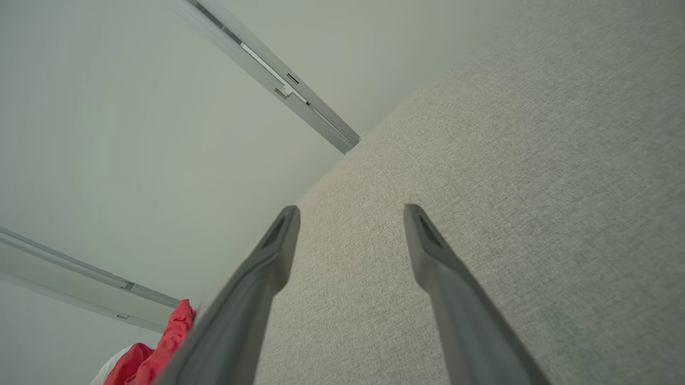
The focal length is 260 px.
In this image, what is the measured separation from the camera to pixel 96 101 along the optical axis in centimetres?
61.8

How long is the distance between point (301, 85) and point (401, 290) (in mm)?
581

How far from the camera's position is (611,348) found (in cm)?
11.5

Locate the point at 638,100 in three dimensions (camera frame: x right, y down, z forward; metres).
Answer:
(0.186, -0.057, 0.156)

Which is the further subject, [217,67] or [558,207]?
[217,67]

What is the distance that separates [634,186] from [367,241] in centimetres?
19.1

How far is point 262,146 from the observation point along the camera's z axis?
2.398ft

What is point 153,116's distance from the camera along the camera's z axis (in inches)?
25.82

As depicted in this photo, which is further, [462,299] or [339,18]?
[339,18]

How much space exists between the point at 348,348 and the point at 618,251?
18.7 centimetres

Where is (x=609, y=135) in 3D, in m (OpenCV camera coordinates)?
(0.167, -0.035, 0.159)

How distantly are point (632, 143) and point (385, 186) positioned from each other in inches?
7.50

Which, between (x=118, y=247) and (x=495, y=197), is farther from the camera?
(x=118, y=247)

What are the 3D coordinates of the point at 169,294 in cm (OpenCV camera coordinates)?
(-69.2, 41.3, 104.3)

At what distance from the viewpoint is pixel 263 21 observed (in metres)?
0.57

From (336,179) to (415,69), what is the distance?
0.43 metres

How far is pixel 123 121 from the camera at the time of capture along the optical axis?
653mm

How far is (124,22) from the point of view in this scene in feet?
1.77

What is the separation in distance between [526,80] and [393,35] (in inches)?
17.96

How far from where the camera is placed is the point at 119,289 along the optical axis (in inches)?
37.73

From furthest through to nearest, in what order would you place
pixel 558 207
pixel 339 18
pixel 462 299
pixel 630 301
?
pixel 339 18
pixel 558 207
pixel 630 301
pixel 462 299

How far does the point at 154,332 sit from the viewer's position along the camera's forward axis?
3.111ft

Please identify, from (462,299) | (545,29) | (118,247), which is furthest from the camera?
(118,247)
